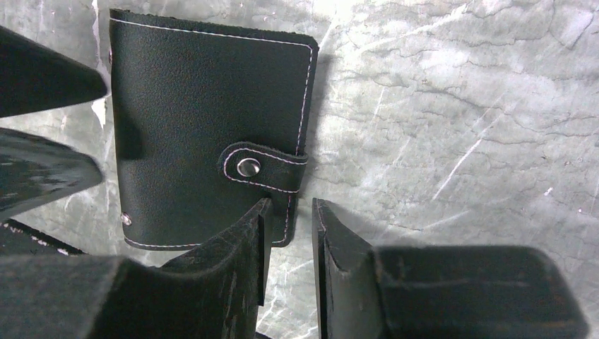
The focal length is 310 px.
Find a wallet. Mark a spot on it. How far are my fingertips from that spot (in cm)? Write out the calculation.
Where the fingertips would meet: at (293, 206), depth ≈ 14.9 cm
Wallet: at (212, 81), depth ≈ 11.6 cm
Forward = object depth - fingertip depth = 11.6 - 14.9 = -3.3 cm
Right of the fingertips ≈ -2.9 cm
Down from the fingertips ≈ -5.1 cm
Total distance = √(forward² + right² + down²) = √((-3.3)² + (-2.9)² + (-5.1)²) = 6.7 cm
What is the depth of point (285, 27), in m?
0.133
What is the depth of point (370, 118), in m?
0.133
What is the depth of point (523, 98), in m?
0.113
